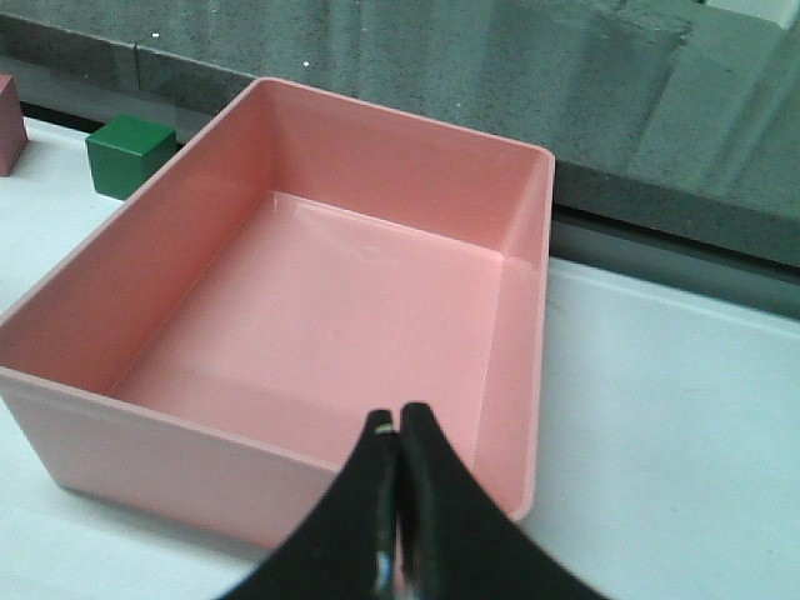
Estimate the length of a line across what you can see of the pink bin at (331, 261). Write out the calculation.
Physical size ≈ 25.5 cm
Opposite edges: (26, 296), (542, 330)
Size in the image = √((542 − 26)² + (330 − 296)²) = 517 px
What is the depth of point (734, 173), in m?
0.525
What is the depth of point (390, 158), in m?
0.507
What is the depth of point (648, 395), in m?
0.444
